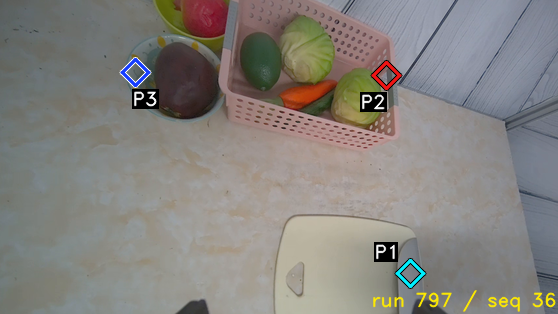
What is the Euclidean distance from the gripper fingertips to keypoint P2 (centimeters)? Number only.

43.9

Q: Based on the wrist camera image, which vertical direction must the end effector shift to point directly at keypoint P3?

up

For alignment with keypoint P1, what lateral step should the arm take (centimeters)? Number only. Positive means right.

21.1

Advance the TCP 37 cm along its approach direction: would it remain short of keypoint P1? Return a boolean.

False

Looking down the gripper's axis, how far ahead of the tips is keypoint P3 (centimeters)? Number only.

24.4

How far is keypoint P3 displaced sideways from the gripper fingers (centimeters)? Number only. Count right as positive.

-21.0

